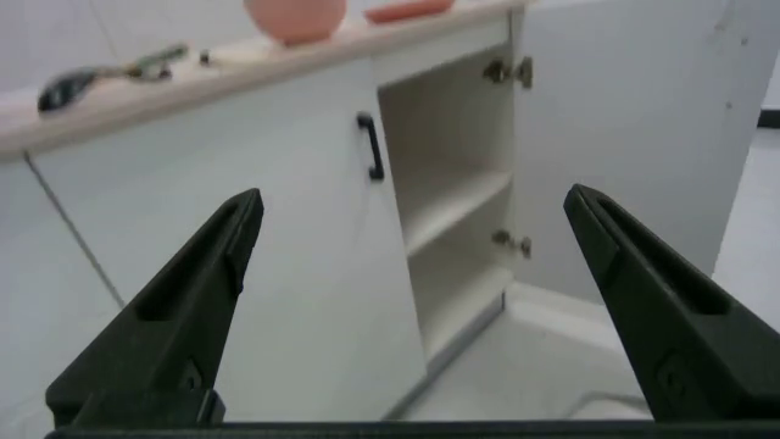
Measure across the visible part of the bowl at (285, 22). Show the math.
True size: about 11.5 cm
Endpoints: (255, 22), (340, 22)
Size in pixels = 340 - 255 = 85 px
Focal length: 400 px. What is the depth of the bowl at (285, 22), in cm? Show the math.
Distance = focal length * true size / size in pixels = 400 * 11.5 / 85 = 54.1 cm
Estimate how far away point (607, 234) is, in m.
0.104
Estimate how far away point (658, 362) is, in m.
0.084
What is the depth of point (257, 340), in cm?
54.0
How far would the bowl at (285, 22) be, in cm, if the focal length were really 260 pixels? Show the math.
Distance = focal length * true size / size in pixels = 260 * 11.5 / 85 = 35.2 cm
